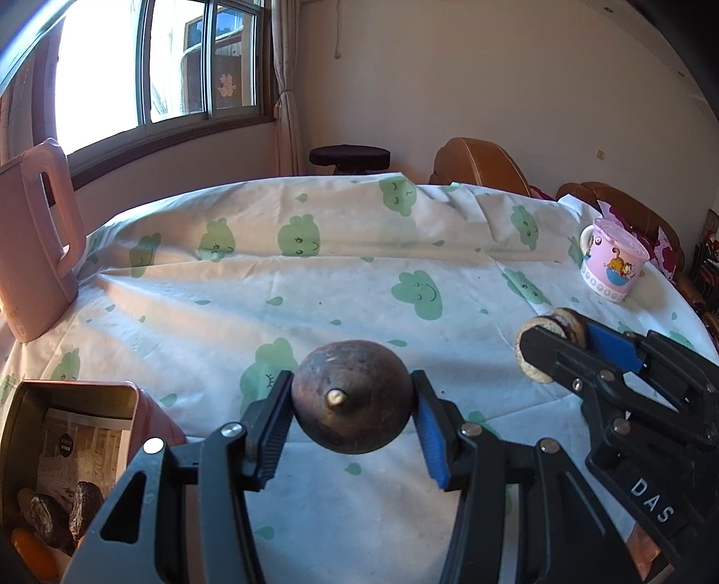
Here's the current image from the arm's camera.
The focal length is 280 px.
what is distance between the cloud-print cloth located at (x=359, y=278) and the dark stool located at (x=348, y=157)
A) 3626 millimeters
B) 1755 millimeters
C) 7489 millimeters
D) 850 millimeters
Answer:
B
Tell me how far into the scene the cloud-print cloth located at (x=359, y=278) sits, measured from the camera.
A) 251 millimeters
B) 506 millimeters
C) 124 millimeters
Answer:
A
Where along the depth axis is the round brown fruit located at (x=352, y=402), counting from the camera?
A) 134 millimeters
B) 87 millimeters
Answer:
B
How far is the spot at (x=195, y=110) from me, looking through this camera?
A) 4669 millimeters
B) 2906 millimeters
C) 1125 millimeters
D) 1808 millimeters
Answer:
C
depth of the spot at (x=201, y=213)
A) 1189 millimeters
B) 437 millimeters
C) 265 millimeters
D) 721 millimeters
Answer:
C
